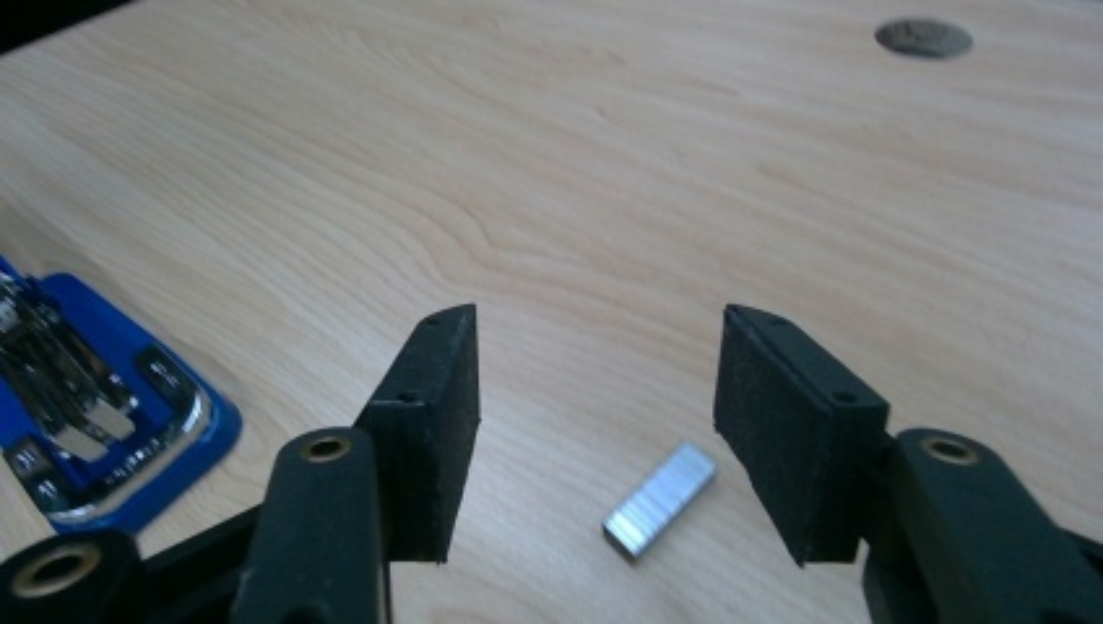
Query: How wide must the gripper open to fit around the small ribbed metal staple strip at (659, 500)?
Result: roughly 1.2 centimeters
Query: How long do you think the small ribbed metal staple strip at (659, 500) is?
Result: 3.6 centimeters end to end.
Query: How far is it from the small ribbed metal staple strip at (659, 500) over to the stapler at (89, 401)?
Result: My estimate is 17.2 centimeters.
Query: Report the depth value at the stapler at (89, 401).
Result: 17.0 centimeters from the camera.
